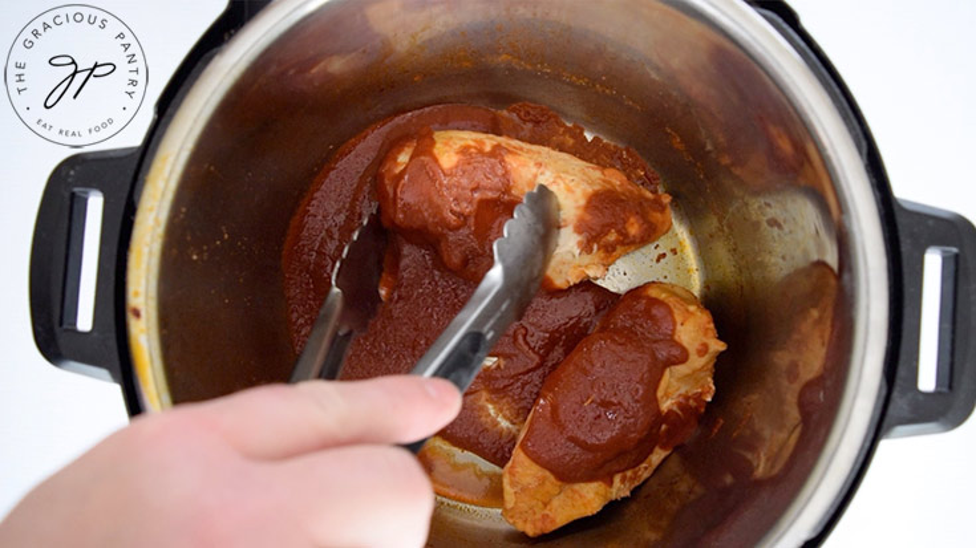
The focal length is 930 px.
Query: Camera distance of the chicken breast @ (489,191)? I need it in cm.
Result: 43.7 cm from the camera.
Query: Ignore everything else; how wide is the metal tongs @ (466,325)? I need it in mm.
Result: About 87 mm across.
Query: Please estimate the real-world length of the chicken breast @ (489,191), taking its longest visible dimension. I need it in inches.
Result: 5.6 in or so.
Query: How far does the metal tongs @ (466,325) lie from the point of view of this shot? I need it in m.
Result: About 0.379 m.
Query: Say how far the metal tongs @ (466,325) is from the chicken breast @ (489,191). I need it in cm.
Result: My estimate is 8.4 cm.
